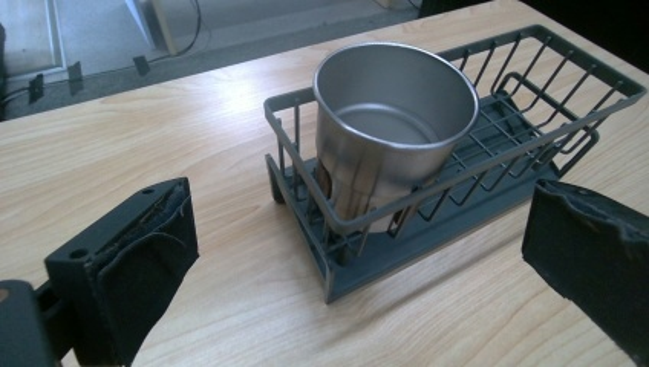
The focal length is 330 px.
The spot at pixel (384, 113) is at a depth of 199 millimetres.
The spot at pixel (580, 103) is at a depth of 368 millimetres.
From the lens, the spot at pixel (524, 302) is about 231 millimetres away.
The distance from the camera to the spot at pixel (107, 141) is 300 millimetres.
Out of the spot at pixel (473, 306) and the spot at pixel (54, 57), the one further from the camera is the spot at pixel (54, 57).
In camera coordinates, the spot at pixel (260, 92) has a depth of 351 millimetres.
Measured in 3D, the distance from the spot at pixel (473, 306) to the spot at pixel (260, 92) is 277 millimetres.
